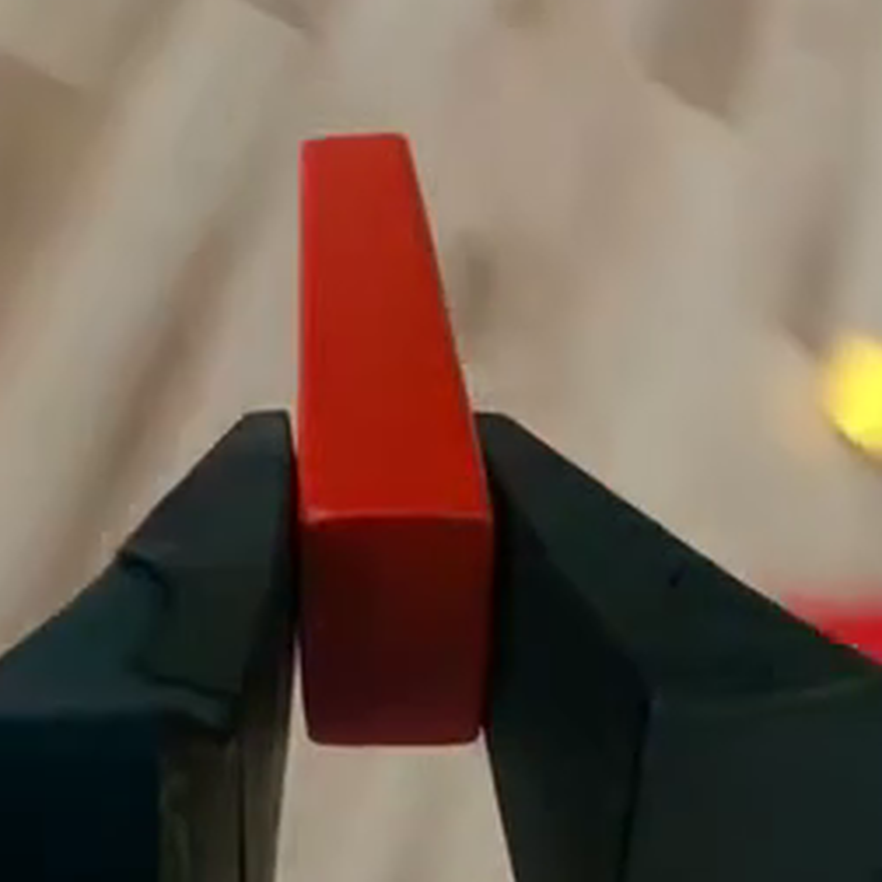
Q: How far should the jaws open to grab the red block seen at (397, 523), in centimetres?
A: around 1.4cm
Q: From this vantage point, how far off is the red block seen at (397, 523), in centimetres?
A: around 8.5cm
